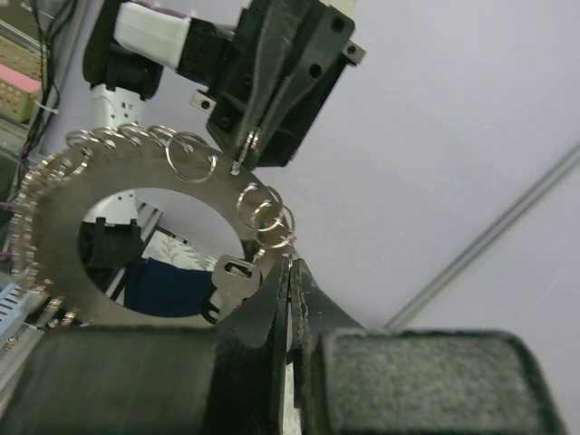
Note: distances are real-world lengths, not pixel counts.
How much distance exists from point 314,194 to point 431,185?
0.282 metres

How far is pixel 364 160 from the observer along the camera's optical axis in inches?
31.93

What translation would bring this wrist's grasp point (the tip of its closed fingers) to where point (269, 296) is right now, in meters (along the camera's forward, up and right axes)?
(-0.050, -0.002, -0.006)

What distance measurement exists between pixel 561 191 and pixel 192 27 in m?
0.864

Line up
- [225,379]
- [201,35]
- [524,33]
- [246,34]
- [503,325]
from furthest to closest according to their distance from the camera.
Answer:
[503,325], [524,33], [201,35], [246,34], [225,379]

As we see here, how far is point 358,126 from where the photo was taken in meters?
0.773

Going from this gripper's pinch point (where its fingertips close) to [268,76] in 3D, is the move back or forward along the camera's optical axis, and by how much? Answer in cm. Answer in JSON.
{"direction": "forward", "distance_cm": 4.1}

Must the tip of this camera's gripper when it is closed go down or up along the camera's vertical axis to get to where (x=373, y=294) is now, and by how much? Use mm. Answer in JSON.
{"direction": "down", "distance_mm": 186}

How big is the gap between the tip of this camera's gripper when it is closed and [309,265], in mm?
802

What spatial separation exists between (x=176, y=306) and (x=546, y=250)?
784 mm

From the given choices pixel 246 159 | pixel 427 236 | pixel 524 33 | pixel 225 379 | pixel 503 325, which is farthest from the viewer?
pixel 427 236

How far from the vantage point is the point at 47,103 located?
27.94 inches

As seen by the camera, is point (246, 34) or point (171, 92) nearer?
point (246, 34)

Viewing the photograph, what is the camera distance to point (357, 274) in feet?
3.164

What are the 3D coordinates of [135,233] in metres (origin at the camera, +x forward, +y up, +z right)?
(0.526, -0.017, -0.235)

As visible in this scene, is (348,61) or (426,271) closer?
(348,61)

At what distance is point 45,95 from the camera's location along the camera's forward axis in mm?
701

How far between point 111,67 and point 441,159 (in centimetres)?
68.1

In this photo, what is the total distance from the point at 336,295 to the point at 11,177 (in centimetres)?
79.9

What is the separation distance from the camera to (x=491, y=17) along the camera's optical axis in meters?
0.679

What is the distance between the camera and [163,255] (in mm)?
750

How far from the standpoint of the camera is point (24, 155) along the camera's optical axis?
0.728 meters

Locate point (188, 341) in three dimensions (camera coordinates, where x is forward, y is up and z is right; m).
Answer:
(0.034, -0.011, -0.010)

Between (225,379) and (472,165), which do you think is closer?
(225,379)

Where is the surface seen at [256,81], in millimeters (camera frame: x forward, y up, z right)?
(187, 74, -19)

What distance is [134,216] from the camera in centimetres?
52.6

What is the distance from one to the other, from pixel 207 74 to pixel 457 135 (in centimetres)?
64.6
